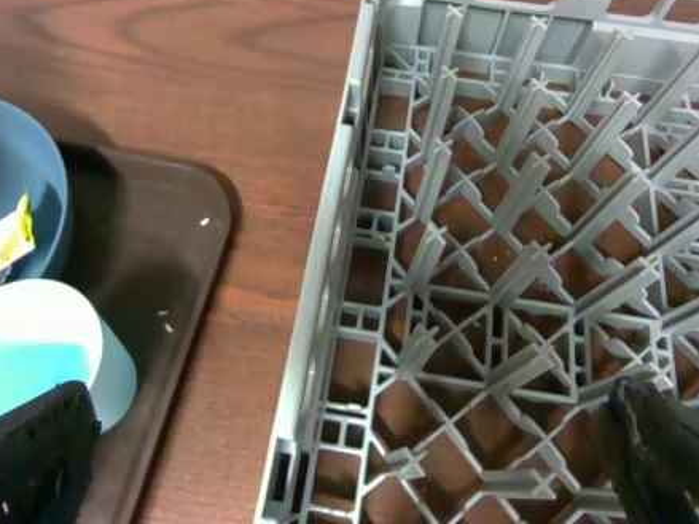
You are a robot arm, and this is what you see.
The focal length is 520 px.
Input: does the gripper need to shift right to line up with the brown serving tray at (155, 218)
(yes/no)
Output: No.
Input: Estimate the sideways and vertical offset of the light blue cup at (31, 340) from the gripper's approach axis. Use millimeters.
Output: 161 left and 90 down
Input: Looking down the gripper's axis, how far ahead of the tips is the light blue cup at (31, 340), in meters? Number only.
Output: 0.147
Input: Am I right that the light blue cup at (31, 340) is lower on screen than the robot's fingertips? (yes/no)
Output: No.
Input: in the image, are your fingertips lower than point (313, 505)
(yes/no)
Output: No.
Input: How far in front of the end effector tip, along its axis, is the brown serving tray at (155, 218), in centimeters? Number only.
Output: 26.0
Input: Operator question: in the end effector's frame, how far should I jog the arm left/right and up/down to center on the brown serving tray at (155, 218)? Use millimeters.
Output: 130 left and 69 down
